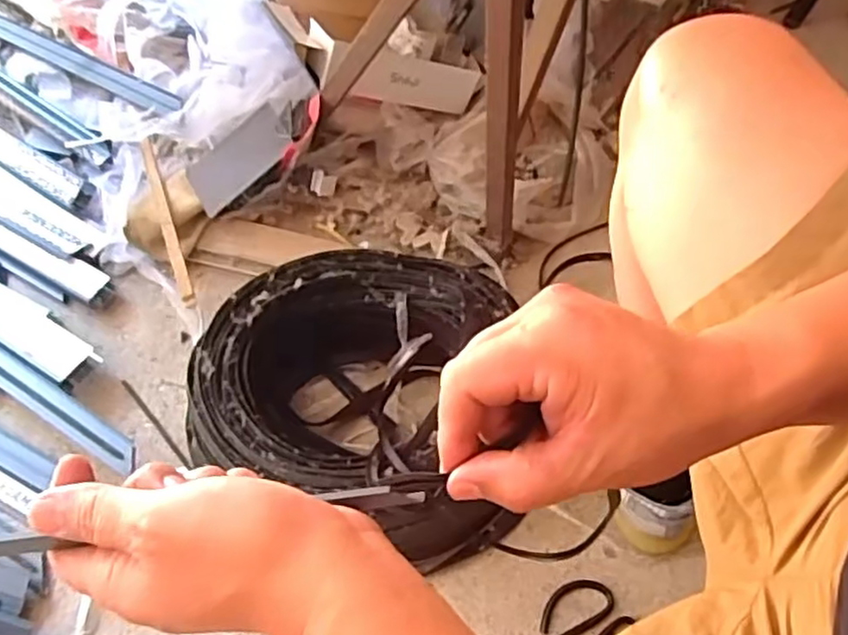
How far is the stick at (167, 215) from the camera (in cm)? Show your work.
Opposite edges: (144, 139), (190, 307)
True size ≈ 25.0 cm
Size in the image = √((190 − 144)² + (307 − 139)²) = 174 px
Focal length ≈ 690 px
Depth = focal length × true size ÷ size in the image = 690 × 25.0 ÷ 174 = 99.1 cm
